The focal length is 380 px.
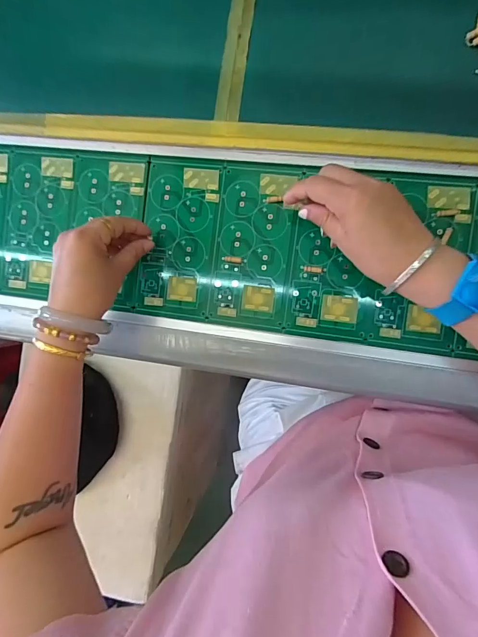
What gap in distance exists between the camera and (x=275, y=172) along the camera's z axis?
38.0cm

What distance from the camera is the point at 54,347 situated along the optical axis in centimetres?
32.1

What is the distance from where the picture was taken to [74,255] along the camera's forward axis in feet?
1.054

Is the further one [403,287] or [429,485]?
[403,287]

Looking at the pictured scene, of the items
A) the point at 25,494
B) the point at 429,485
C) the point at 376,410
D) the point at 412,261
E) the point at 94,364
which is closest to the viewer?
the point at 429,485

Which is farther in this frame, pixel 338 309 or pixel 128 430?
pixel 128 430

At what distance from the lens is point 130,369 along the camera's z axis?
625 mm

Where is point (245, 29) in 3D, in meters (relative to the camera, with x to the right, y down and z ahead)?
(0.007, -0.280, 0.371)

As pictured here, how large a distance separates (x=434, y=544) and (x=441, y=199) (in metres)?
0.288

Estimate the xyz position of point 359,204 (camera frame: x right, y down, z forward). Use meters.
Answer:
(0.089, -0.084, 0.283)

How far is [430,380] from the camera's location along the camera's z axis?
1.186 ft

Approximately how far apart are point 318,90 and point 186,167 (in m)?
0.152

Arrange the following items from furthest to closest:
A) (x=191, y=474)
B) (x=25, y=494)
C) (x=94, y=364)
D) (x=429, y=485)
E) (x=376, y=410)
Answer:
(x=191, y=474) > (x=94, y=364) > (x=376, y=410) > (x=25, y=494) > (x=429, y=485)

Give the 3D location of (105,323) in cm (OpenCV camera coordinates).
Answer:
(-12.3, 0.5, 35.2)

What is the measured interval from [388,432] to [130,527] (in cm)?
49.0

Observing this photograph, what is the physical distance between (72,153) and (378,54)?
1.063ft

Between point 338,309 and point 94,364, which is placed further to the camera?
point 94,364

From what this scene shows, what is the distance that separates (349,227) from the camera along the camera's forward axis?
0.966ft

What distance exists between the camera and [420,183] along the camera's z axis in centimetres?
36.1

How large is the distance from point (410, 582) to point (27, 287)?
431 mm

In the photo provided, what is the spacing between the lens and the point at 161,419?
625 mm

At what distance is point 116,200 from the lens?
1.331 ft

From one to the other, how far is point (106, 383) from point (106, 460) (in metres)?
0.129
